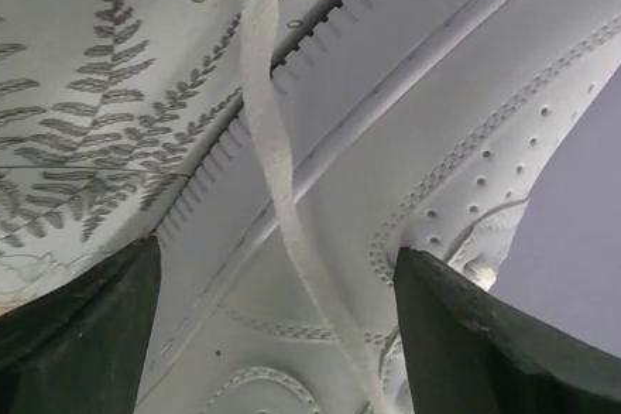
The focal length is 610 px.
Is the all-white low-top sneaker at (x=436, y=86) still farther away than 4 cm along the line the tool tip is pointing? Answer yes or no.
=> no
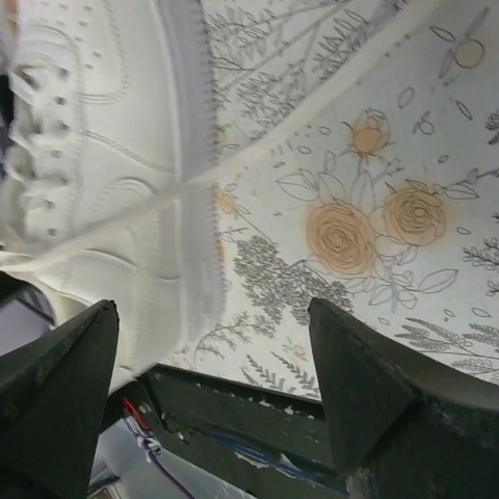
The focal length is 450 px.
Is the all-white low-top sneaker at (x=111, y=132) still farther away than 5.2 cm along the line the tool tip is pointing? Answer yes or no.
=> yes
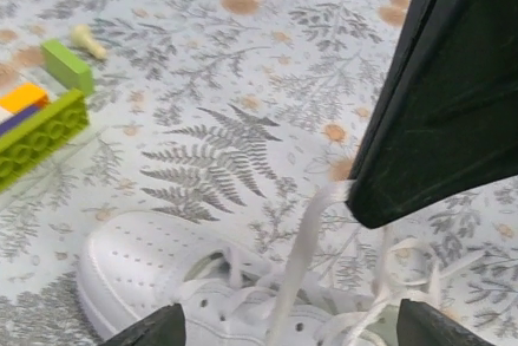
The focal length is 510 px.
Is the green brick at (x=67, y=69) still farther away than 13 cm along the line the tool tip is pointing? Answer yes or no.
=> yes
